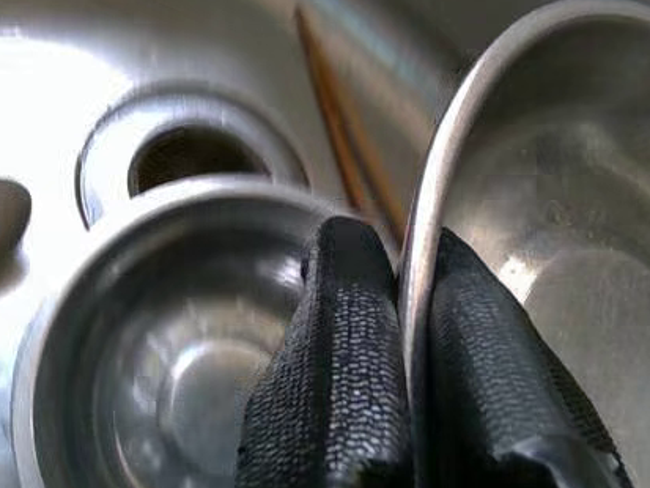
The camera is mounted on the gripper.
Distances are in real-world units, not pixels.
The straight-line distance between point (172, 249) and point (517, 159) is 5.8 in.
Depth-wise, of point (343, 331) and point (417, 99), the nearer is point (343, 331).
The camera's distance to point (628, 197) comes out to 6.6 in.
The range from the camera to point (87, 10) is 11.5 in.
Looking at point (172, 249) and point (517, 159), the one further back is point (172, 249).
